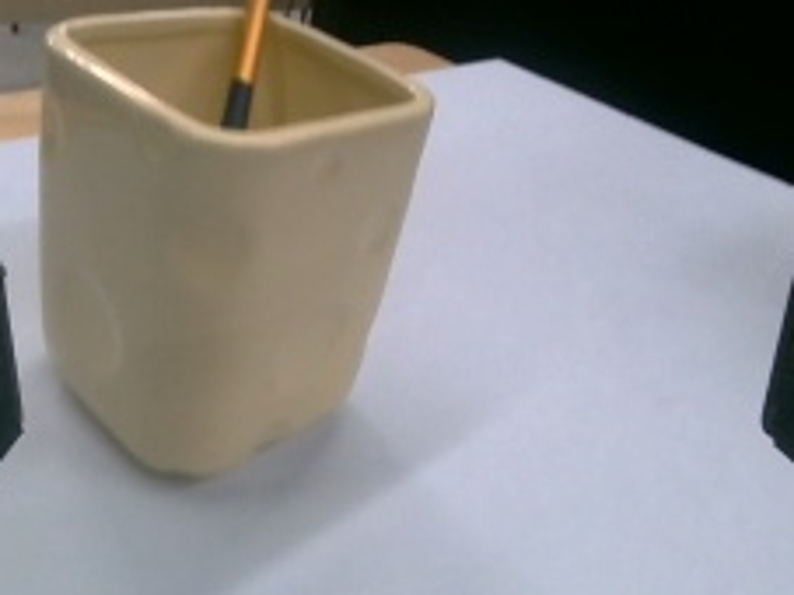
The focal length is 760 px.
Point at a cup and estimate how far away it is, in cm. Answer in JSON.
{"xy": [222, 229], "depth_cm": 17.0}
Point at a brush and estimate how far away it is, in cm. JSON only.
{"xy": [257, 12], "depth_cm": 23.7}
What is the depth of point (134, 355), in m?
0.20
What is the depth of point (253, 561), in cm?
20.6
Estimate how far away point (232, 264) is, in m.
0.17
